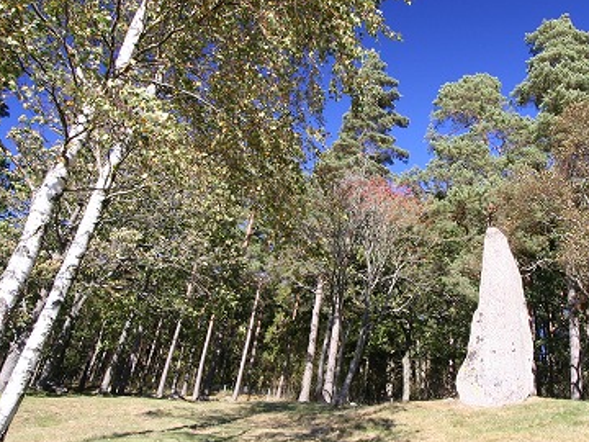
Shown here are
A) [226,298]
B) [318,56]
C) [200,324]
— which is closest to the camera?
[318,56]

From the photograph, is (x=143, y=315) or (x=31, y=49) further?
(x=143, y=315)

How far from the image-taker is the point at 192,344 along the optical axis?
39.7 metres

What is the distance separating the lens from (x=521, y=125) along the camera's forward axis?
25.4 m

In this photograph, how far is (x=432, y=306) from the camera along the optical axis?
2716 cm

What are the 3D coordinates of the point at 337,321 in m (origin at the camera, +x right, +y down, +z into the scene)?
(2.06, 4.20, 21.98)

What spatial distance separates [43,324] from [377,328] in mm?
25660

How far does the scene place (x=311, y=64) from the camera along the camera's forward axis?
9779 mm

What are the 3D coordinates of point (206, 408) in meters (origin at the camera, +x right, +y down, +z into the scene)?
(-3.00, 7.08, 21.42)

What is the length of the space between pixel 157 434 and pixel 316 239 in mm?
10464

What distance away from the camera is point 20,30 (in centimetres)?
713

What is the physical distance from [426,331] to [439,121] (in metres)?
13.3

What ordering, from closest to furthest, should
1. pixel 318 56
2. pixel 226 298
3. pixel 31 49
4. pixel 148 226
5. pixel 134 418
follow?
1. pixel 31 49
2. pixel 318 56
3. pixel 134 418
4. pixel 148 226
5. pixel 226 298

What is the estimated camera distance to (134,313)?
89.1 feet

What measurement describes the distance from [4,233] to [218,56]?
1422 centimetres

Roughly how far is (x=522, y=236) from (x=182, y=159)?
62.5 feet

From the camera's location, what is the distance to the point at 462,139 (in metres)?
26.9

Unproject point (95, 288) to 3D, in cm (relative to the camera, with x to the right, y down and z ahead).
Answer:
(-704, 240, 2153)

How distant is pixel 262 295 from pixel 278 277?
16.4 feet

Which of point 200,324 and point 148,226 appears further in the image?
point 200,324

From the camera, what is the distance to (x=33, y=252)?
27.6 feet

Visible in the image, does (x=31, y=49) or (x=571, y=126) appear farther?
(x=571, y=126)

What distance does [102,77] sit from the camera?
8629 millimetres
